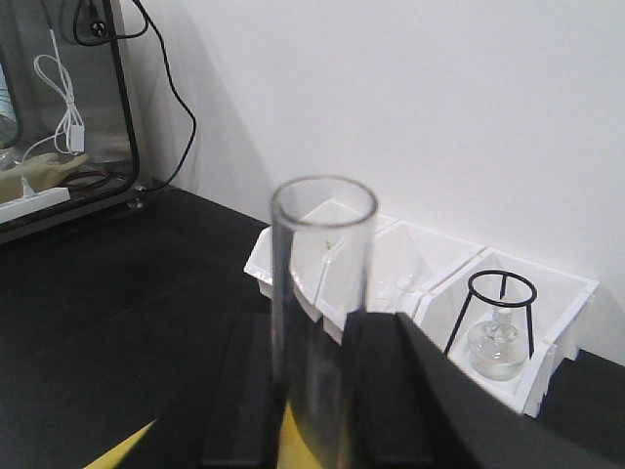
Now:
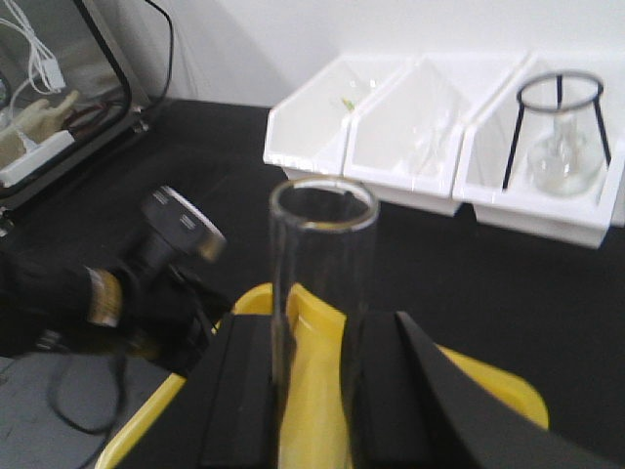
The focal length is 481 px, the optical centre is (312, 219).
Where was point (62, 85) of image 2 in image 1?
[81, 150]
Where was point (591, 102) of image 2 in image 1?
[525, 303]
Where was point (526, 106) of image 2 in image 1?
[475, 291]
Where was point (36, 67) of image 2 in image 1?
[64, 129]
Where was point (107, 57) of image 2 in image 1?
[129, 135]
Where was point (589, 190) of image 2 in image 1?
[511, 378]
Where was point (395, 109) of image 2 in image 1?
hidden
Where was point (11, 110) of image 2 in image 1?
[23, 156]
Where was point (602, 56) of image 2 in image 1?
[541, 268]
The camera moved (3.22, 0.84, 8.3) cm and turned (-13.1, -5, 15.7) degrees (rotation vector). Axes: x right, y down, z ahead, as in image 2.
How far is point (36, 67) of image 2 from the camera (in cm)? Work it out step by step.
In image 1: (64, 129)
Lens distortion: small
With the camera's turn undone = (64, 129) rotated by (13.1, 5, -15.7) degrees = (73, 84)
Disparity in x = 73 − 36 = 37 px
Pixels from centre = 73 − 312 = -239 px
Depth = (focal length × move right − pixels from centre × move ahead) ÷ disparity = (481 × 3.22 − (-239) × 8.3) ÷ 37 = (1548.82 − (-1983.7)) ÷ 37 = 3532.52 ÷ 37 = 95.5 cm
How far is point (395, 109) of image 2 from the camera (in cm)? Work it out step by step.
In image 1: hidden, so can't triangulate
Depth by eye ≈ 67.2 cm
